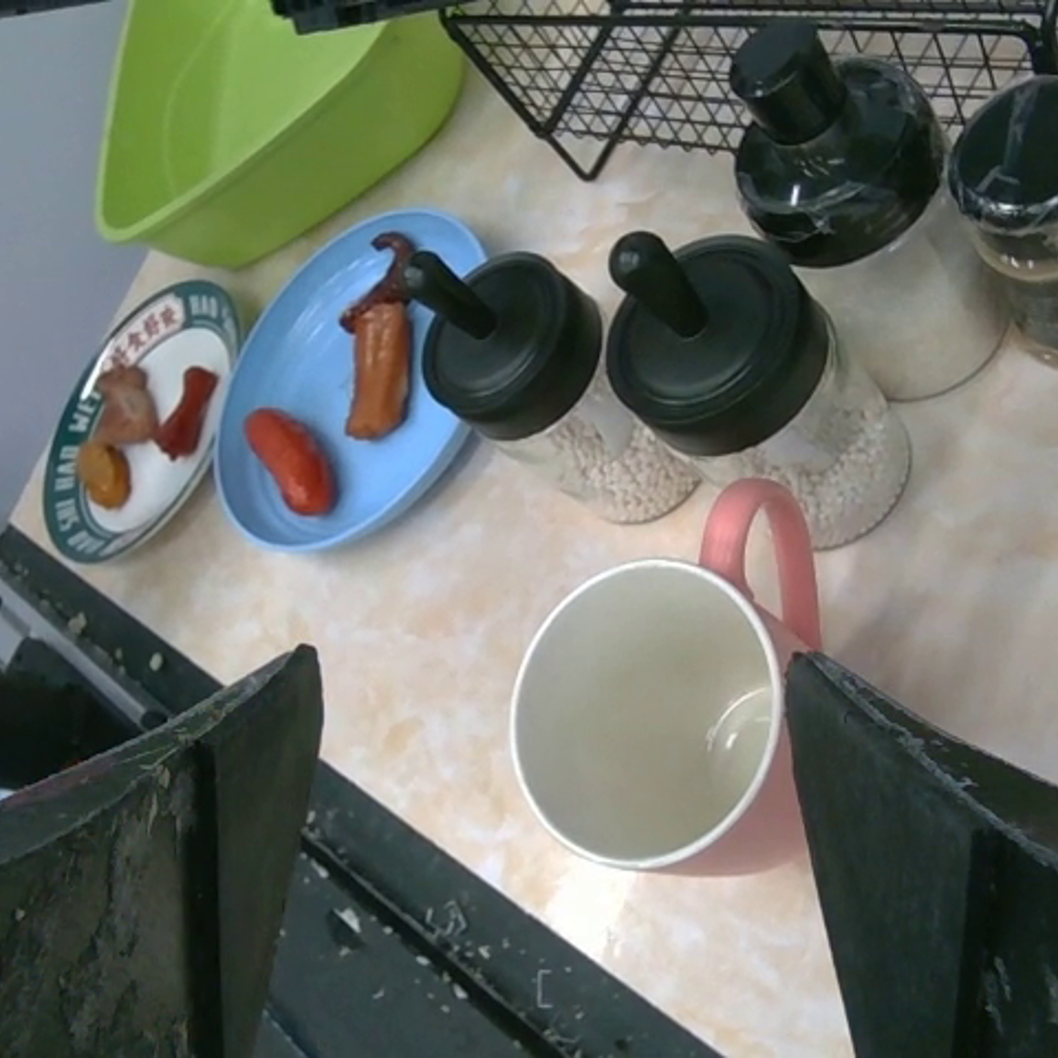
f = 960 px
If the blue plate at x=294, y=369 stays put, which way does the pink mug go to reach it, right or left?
left
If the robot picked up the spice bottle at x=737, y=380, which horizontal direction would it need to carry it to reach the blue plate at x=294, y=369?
left
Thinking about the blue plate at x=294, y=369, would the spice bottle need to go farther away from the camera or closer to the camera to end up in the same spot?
farther
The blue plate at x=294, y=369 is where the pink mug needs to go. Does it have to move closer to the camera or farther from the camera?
farther
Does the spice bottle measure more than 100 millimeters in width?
no
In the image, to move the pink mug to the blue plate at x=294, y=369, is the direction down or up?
up
